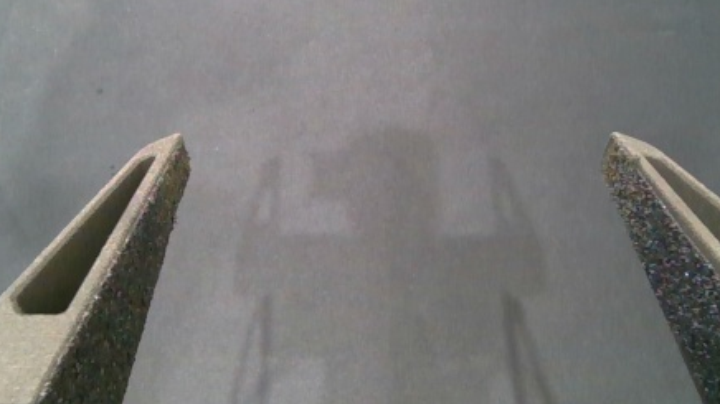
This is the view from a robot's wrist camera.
### How far away does the spot at pixel 580,320 sit from the point where this was shot in m?
0.226 m.

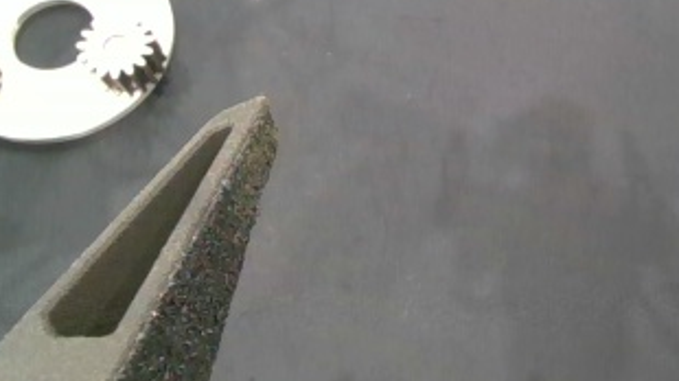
### How far away does the spot at pixel 215,31 sit from the point where this was shot in m?
0.476 m.

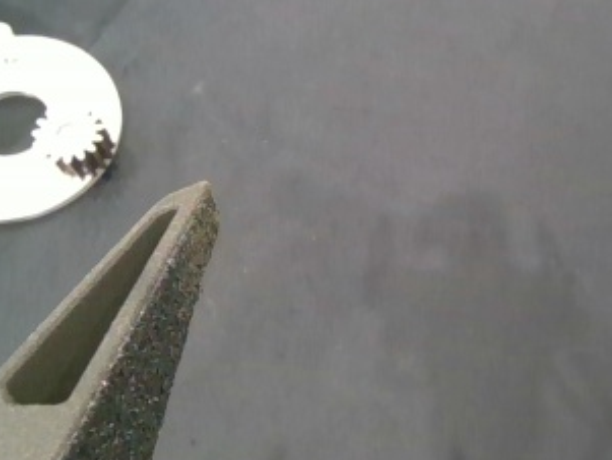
### How far away does the spot at pixel 547,104 sit from the point where this was shot in m?
0.478 m.

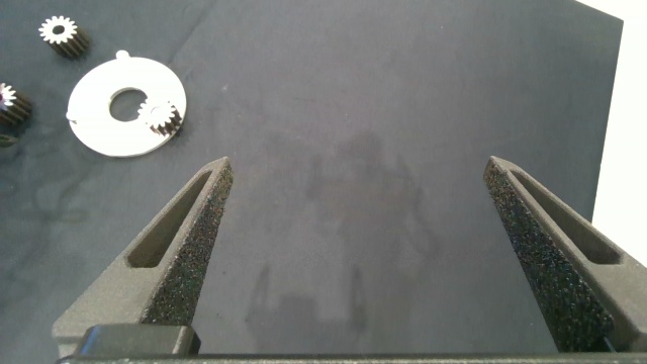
### How far away does the spot at pixel 202,171 sit from the point where this was shot in m?
0.115 m.

